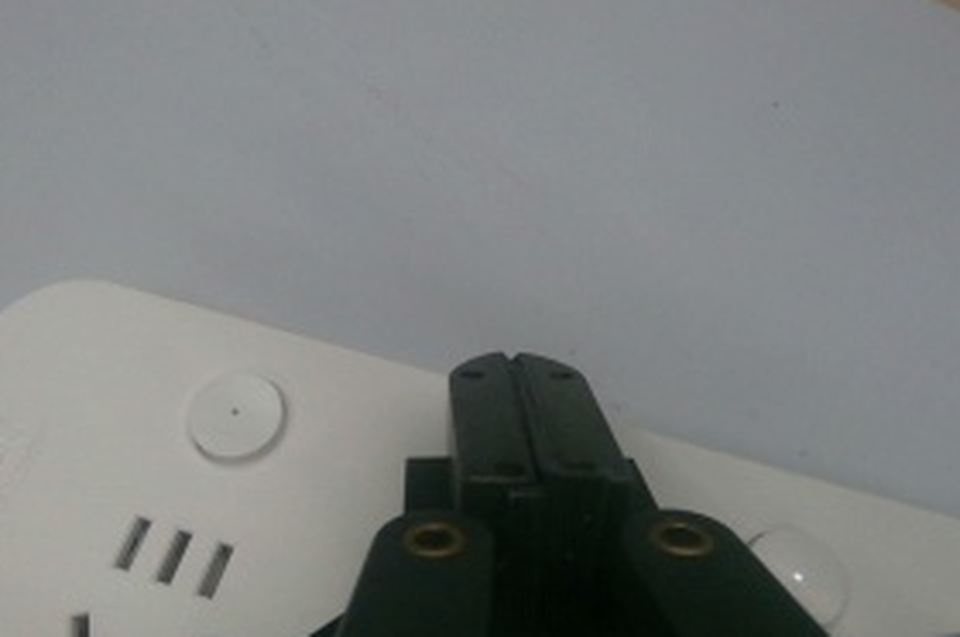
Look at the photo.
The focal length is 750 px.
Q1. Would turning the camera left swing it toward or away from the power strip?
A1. Toward

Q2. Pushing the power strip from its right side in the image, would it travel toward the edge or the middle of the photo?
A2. The edge

